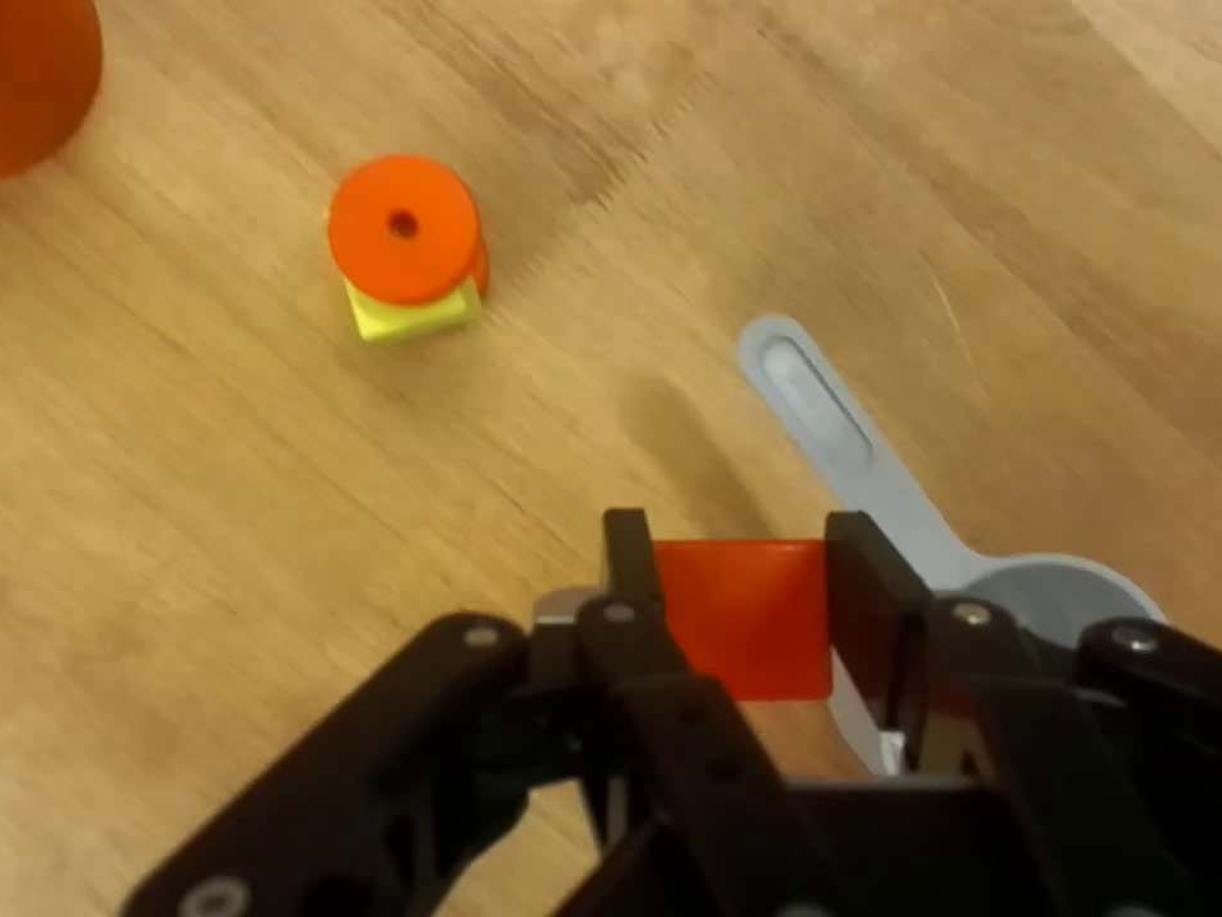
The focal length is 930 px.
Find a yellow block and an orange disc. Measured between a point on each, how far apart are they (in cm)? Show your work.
Yellow block: at (390, 322), depth ≈ 23.6 cm
Orange disc: at (401, 231), depth ≈ 22.1 cm
Difference in the image plane ≈ 2.0 cm
Depth difference = 23.6 - 22.1 = 1.5 cm
Total distance = √(difference in the image plane² + depth difference²) = √(2.0² + 1.5²) = 2.5 cm
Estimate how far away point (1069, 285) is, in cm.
30.0
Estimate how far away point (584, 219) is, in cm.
28.1
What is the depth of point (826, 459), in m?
0.24
